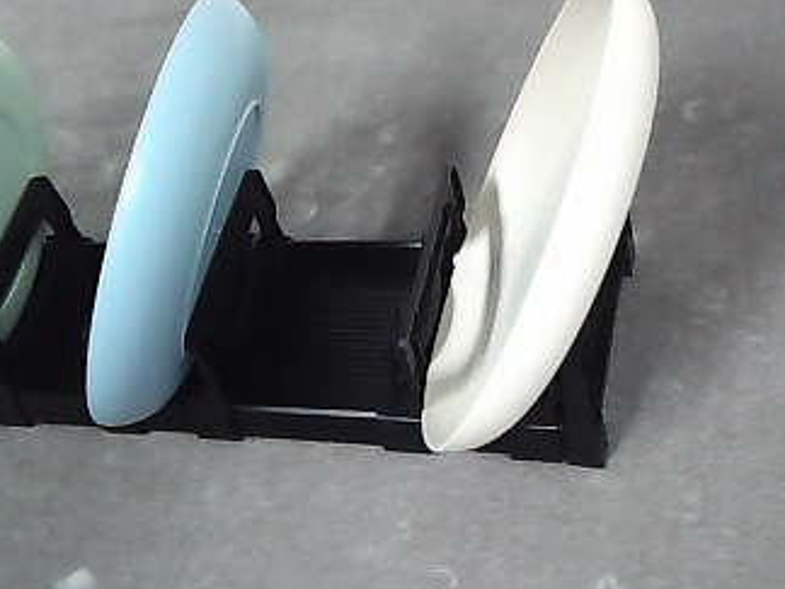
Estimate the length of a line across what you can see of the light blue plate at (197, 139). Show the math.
Physical size ≈ 18.3 cm
Edge pixels: (106, 425), (241, 5)
Size in the image = √((241 − 106)² + (425 − 5)²) = 441 px
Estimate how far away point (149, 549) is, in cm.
51.7
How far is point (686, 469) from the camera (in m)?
0.461
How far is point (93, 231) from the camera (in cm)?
65.0
